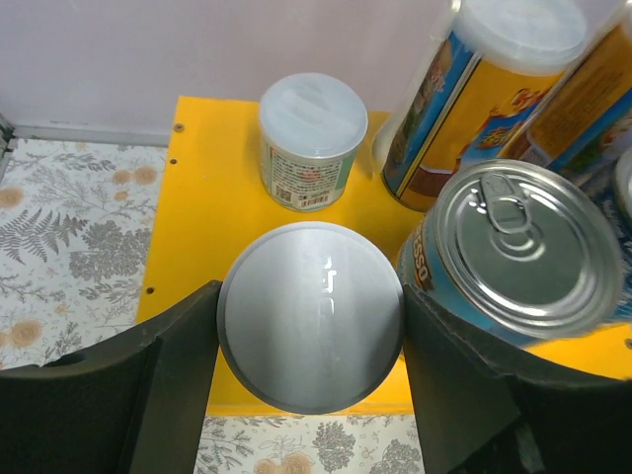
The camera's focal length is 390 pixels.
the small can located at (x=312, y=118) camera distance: 23cm.
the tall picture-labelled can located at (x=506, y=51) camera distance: 17cm.
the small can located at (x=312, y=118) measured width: 6cm.
